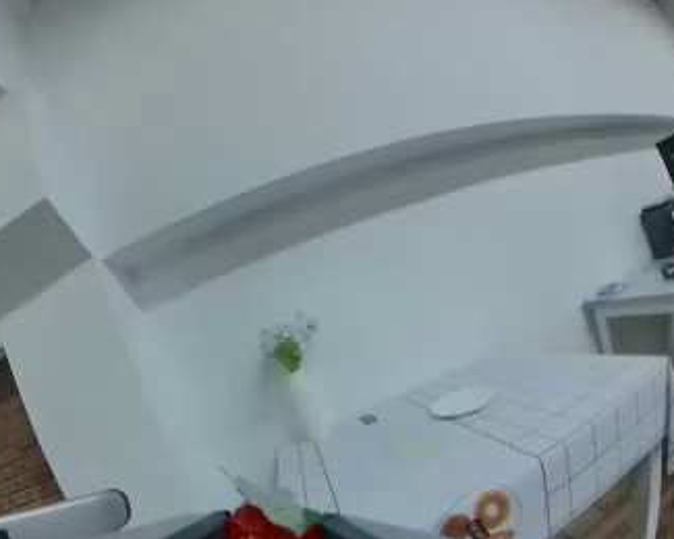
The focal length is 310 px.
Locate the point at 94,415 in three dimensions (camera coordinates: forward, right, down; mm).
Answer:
(595, -627, 351)

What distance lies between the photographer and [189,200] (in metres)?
0.816

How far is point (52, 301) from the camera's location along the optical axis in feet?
2.114

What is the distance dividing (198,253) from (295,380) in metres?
0.501

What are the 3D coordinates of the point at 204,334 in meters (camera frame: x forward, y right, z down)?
(0.881, -0.402, 0.188)

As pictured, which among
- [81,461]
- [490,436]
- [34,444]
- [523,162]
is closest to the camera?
[490,436]

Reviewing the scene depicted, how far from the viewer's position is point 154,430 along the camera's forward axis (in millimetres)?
619

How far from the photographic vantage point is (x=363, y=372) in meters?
0.947

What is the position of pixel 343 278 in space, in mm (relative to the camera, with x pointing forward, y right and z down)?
(1005, 20, 28)

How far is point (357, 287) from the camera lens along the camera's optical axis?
100.8 cm

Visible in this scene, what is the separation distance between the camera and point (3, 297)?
593 millimetres

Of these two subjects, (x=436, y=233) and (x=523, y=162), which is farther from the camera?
(x=523, y=162)

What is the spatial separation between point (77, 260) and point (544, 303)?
1.564 m

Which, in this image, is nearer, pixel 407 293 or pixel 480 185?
pixel 407 293

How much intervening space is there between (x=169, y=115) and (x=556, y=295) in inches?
58.98

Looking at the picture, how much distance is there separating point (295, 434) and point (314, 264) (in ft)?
1.762

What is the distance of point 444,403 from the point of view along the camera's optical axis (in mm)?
722

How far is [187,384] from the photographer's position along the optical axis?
0.833 m

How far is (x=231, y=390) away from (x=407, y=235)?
76.3 centimetres

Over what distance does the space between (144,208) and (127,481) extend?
0.760 m

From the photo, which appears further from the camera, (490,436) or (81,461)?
(81,461)

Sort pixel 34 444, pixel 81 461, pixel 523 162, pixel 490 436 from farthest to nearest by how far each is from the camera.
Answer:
1. pixel 523 162
2. pixel 34 444
3. pixel 81 461
4. pixel 490 436

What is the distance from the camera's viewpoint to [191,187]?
826 mm
